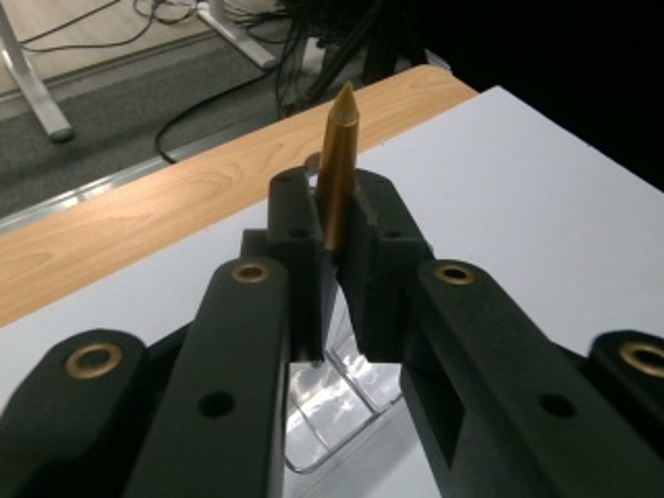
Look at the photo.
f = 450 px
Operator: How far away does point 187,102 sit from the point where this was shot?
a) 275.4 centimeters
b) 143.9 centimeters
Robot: b
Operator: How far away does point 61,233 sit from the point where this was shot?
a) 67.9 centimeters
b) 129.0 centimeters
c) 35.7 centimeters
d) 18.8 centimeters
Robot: c
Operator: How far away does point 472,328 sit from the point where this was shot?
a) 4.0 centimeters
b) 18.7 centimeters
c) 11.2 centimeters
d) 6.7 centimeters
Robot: d
